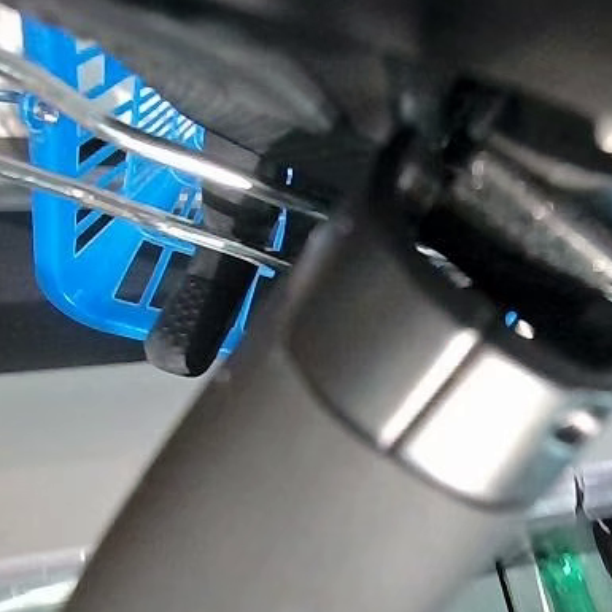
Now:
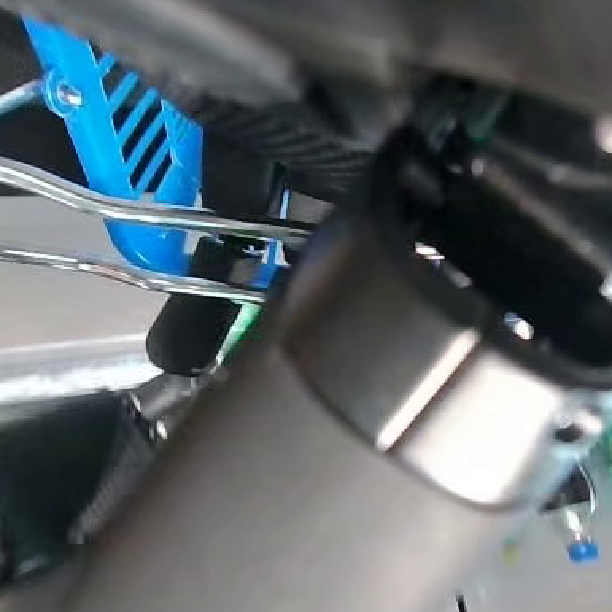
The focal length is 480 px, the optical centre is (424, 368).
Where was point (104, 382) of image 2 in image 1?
hidden
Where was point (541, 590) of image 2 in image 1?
out of view
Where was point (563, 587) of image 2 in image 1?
out of view
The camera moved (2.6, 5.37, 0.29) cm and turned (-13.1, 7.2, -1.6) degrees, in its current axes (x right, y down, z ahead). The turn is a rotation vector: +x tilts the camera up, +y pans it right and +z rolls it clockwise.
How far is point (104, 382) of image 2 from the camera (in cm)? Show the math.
In image 1: hidden, so can't triangulate
Estimated depth: about 36.0 cm
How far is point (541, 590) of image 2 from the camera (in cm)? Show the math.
In image 1: out of view, so can't triangulate
Estimated depth: about 65.5 cm
